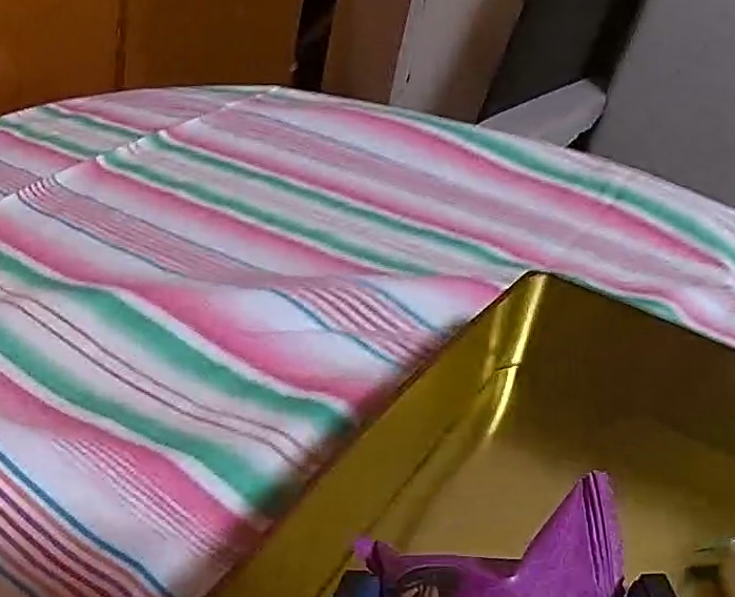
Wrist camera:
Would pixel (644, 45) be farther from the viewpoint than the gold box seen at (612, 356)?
Yep.
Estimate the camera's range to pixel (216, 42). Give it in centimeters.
86.0
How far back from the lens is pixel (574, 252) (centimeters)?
39.3
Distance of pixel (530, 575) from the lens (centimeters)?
9.7
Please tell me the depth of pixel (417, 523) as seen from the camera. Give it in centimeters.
20.7
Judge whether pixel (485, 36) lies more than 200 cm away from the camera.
Nope.
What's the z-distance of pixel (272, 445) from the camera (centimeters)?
22.9
